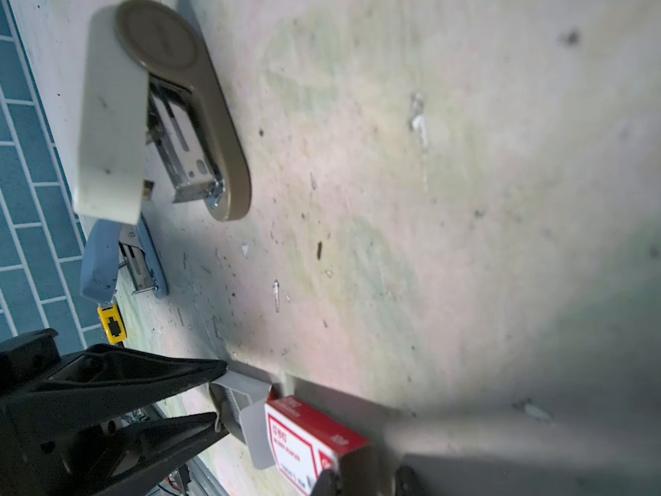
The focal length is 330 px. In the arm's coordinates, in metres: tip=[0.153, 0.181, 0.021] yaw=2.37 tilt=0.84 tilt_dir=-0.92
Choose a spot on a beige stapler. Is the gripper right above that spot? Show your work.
Beige stapler: at (161, 108)
Going straight down, the gripper lands at: (358, 485)
Offset right in the image ≈ -0.081 m
Offset up in the image ≈ 0.097 m
Image right, in the arm's axes = (cos(yaw), sin(yaw)) = (cos(2.37), sin(2.37)) = (-0.717, 0.697)
Image up, in the arm's axes = (-sin(yaw), cos(yaw)) = (-0.697, -0.717)
Move = offset right × image right + offset up × image up = -0.081 × (-0.717, 0.697) + 0.097 × (-0.697, -0.717) = (-0.010, -0.126) m
Goal = tip + move = (0.153, 0.181) + (-0.010, -0.126) = (0.143, 0.055) m
Distance to move = √((-0.010)² + (-0.126)²) = 0.126 m
Lined up (within 0.02 m)? 0.126 ≥ 0.02, so no
